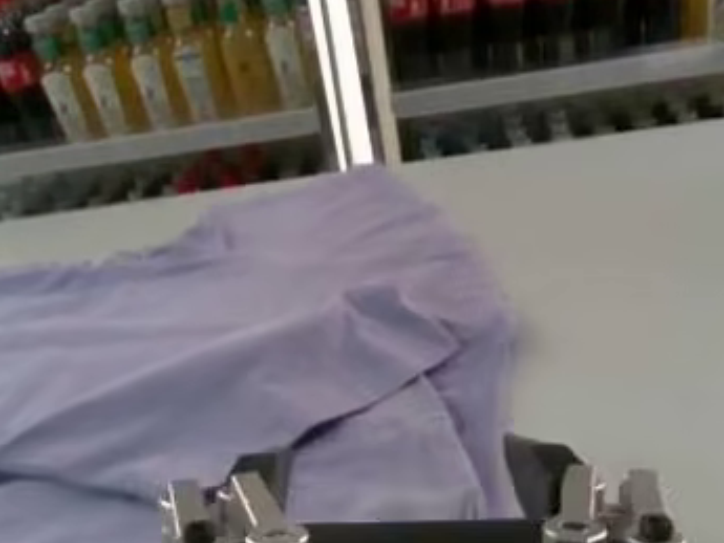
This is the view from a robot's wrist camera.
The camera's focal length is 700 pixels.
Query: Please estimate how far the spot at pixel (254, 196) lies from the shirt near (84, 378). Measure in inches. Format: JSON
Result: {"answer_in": 9.5}
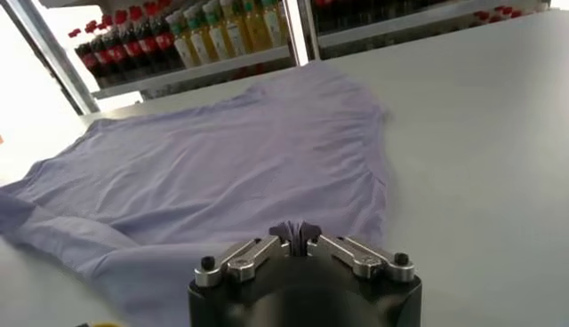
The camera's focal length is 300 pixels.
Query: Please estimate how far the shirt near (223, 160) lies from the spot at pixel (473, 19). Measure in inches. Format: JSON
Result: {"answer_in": 47.7}
